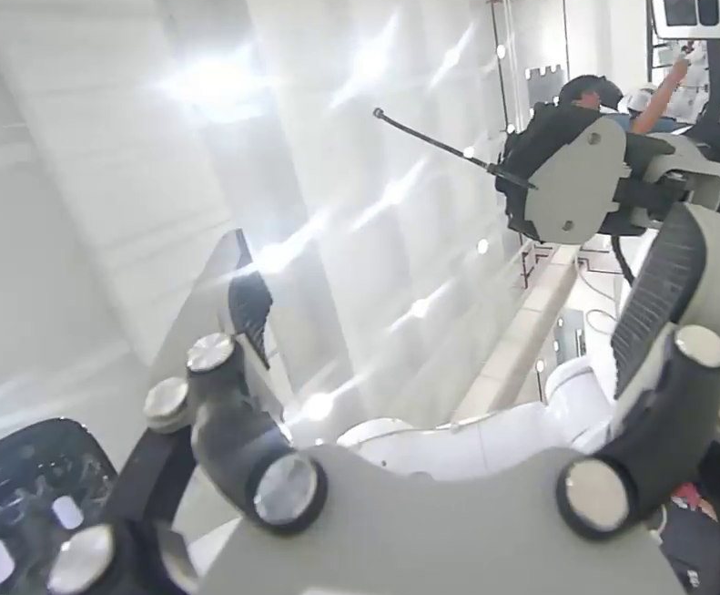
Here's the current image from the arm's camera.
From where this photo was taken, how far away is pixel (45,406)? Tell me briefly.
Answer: Maybe 13.7 feet.
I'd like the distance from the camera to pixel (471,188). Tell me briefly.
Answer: Its depth is about 19.7 feet.
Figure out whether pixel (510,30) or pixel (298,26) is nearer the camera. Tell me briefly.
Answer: Pixel (298,26) is closer.
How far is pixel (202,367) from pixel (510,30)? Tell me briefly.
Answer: Around 25.4 feet.
